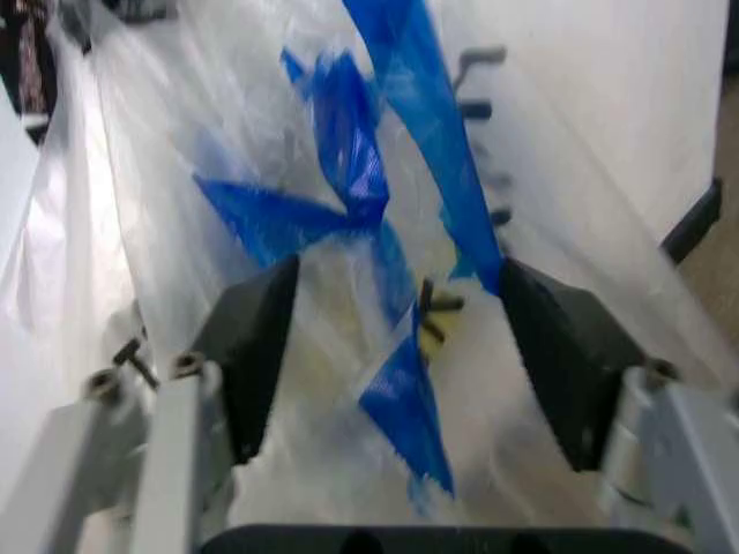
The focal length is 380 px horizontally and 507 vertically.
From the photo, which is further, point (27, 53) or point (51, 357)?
point (51, 357)

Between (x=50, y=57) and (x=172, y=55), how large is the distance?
5.8cm

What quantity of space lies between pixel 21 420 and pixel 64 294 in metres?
0.09

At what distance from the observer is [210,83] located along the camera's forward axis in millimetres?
192

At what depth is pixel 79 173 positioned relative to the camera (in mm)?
195

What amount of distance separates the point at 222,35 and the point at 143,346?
0.14 metres

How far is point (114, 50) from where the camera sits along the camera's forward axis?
0.575 feet

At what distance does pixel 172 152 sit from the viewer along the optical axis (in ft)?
0.64

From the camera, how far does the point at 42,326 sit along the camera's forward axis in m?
0.22

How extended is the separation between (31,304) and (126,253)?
68mm

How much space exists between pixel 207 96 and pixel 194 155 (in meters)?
0.02

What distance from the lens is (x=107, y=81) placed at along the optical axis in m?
0.18

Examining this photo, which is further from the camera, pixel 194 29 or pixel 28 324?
pixel 28 324

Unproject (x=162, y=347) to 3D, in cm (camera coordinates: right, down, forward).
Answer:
(-12.0, 2.9, 21.8)

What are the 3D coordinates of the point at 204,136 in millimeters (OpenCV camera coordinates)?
(-86, -57, 197)

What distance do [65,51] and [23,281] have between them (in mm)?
104

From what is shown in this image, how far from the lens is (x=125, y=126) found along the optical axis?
0.618 feet

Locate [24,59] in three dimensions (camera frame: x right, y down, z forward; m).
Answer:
(-0.168, -0.081, 0.183)

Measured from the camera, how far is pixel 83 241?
203 millimetres

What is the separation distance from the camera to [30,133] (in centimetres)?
19.7

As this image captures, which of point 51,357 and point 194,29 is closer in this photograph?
point 194,29
